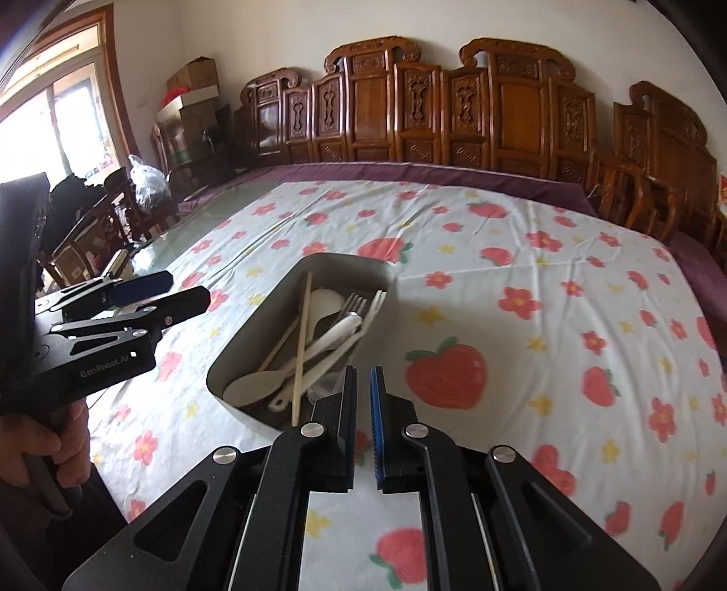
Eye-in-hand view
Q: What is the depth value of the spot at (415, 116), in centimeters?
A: 102.7 cm
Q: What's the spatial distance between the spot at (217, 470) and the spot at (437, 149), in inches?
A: 51.1 in
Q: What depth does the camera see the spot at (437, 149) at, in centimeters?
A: 106.4 cm
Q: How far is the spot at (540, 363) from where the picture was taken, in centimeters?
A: 23.6 cm
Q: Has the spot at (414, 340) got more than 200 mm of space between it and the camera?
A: yes
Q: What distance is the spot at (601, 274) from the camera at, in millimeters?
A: 310 mm
